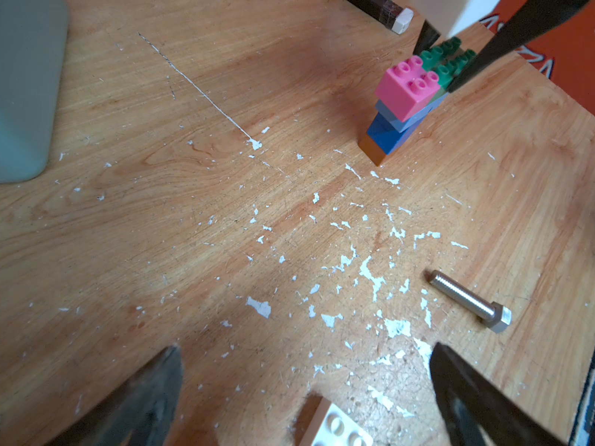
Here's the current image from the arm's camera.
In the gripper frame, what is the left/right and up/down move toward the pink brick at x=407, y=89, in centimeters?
8 cm right and 8 cm up
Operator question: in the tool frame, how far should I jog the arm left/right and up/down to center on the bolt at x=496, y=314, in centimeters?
16 cm right and 7 cm down
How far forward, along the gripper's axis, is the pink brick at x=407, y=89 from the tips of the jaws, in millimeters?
~138 mm
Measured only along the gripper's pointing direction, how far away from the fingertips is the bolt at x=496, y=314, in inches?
~3 in
